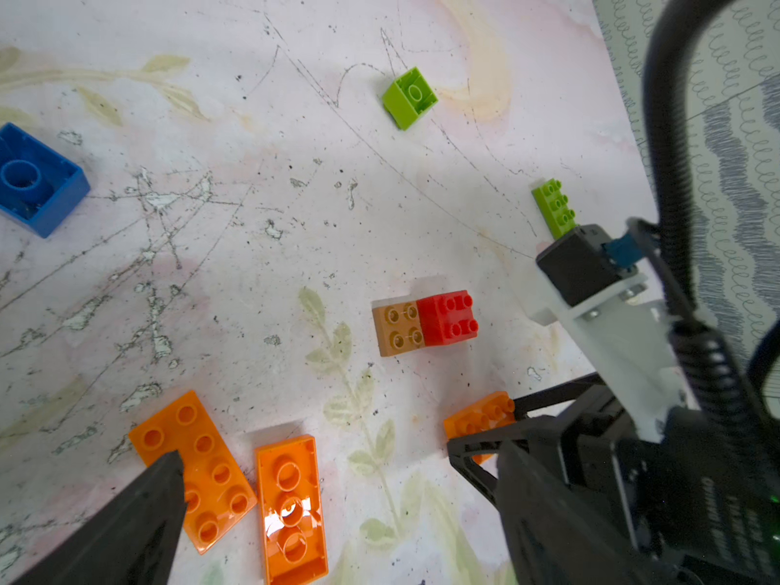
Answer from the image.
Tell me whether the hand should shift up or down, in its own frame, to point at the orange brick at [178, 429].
The gripper should go down.
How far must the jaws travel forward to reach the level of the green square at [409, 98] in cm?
Roughly 23.2 cm ahead of the tips.
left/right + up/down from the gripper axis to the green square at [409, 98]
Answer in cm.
It's 5.3 cm to the right and 9.4 cm up in the gripper's frame.
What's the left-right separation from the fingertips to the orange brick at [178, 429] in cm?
Something like 7.8 cm to the left.
